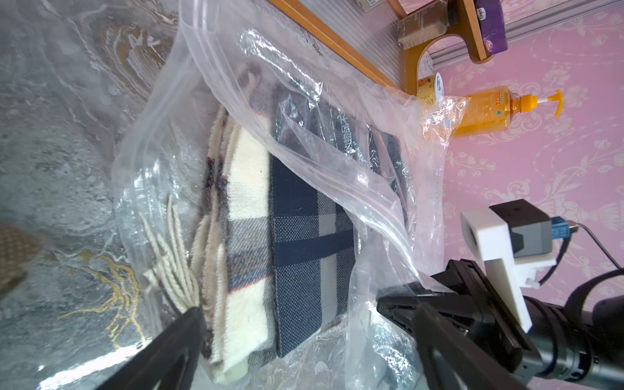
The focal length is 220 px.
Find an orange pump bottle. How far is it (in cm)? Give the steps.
Position in the image: (495, 104)
Edges: (503, 86), (509, 125)
Apparent size = √((509 − 503)² + (125 − 86)²) = 39 px
True size ≈ 8.6 cm
Distance = focal length × true size / apparent size = 220 × 8.6 / 39 = 48.5 cm
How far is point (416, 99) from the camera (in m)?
0.463
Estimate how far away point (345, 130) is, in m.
0.279
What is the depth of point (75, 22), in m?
0.137
